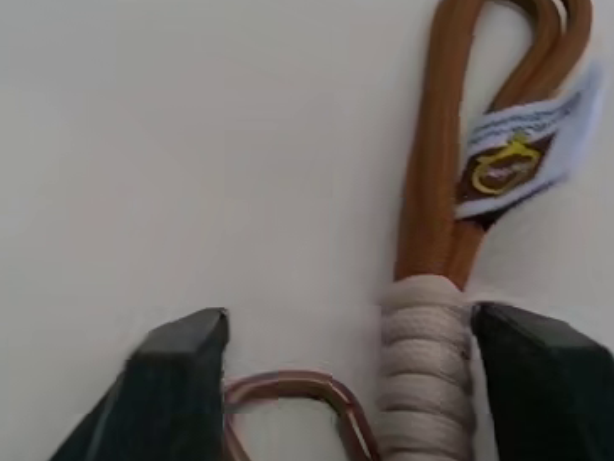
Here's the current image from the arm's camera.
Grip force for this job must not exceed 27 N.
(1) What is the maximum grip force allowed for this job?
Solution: 27 N
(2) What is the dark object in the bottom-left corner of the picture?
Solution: It is one of the gripper's fingers.
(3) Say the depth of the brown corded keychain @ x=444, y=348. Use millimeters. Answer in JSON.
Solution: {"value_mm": 96}
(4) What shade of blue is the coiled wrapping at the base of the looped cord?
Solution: The coiled wrapping isn't blue; it is a pale off-white or beige.
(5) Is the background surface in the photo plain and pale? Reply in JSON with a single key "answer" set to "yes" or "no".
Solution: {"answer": "yes"}
